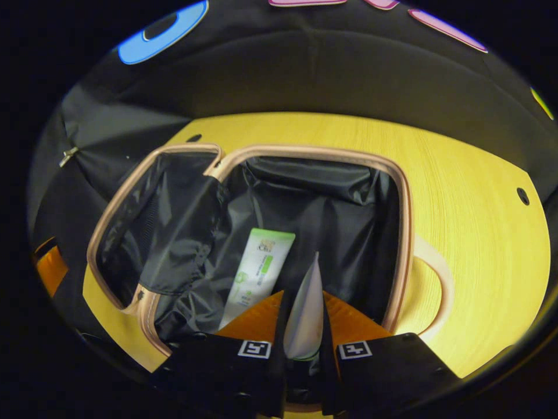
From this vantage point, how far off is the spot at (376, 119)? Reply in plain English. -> Close to 333 mm.
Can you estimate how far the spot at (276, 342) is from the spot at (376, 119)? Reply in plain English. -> Around 459 mm.
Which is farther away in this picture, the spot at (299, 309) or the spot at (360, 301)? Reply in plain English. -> The spot at (360, 301), by depth.
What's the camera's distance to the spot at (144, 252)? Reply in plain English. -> The spot at (144, 252) sits about 193 mm away.
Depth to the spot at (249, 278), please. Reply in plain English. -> It's 193 mm away.
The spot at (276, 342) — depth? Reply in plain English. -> 66 mm from the camera.
